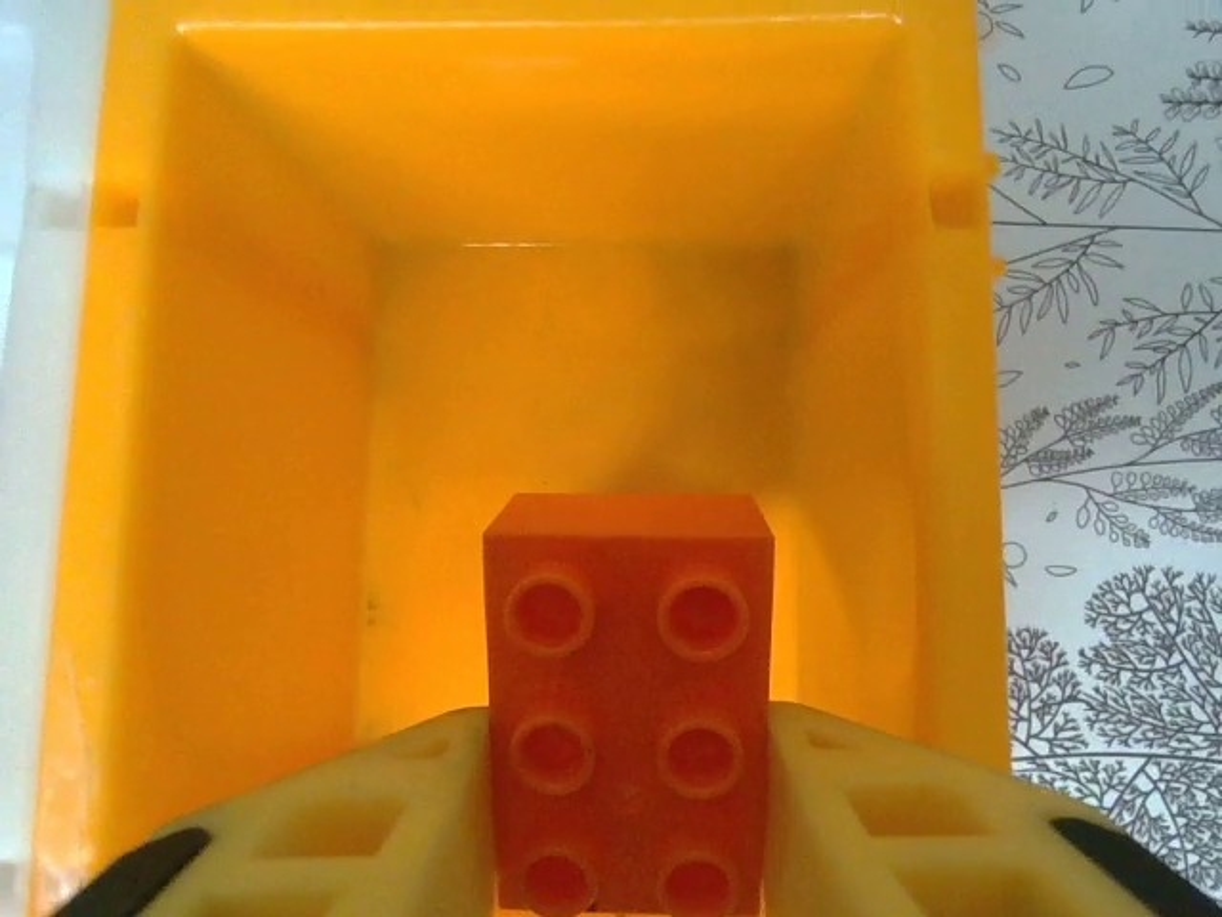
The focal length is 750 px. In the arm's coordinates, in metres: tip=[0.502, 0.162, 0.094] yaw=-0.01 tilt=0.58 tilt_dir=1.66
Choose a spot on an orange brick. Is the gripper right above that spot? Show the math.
Orange brick: at (631, 574)
Where the gripper would land: (626, 742)
Offset right in the picture ~ 0.002 m
Offset up in the picture ~ 0.021 m
Picture right, in the arm's axes = (cos(yaw), sin(yaw)) = (cos(-0.01), sin(-0.01)) = (1.000, -0.010)
Picture up, in the arm's axes = (-sin(yaw), cos(yaw)) = (0.010, 1.000)
Move = offset right * picture right + offset up * picture up = 0.002 * (1.000, -0.010) + 0.021 * (0.010, 1.000) = (0.002, 0.021) m
Target = tip + move = (0.502, 0.162) + (0.002, 0.021) = (0.504, 0.183) m
Distance to move = sqrt(0.002**2 + 0.021**2) = 0.021 m
Lined up (within 0.02 m)? 0.021 >= 0.02, so no
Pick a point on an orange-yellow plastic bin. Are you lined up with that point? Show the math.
Orange-yellow plastic bin: at (230, 383)
Where the gripper would land: (626, 742)
Offset right in the picture ~ -0.061 m
Offset up in the picture ~ 0.051 m
Picture right, in the arm's axes = (cos(yaw), sin(yaw)) = (cos(-0.01), sin(-0.01)) = (1.000, -0.010)
Picture up, in the arm's axes = (-sin(yaw), cos(yaw)) = (0.010, 1.000)
Move = offset right * picture right + offset up * picture up = -0.061 * (1.000, -0.010) + 0.051 * (0.010, 1.000) = (-0.060, 0.052) m
Target = tip + move = (0.502, 0.162) + (-0.060, 0.052) = (0.442, 0.214) m
Distance to move = sqrt((-0.060)**2 + 0.052**2) = 0.079 m
Lined up (within 0.02 m)? 0.079 >= 0.02, so no
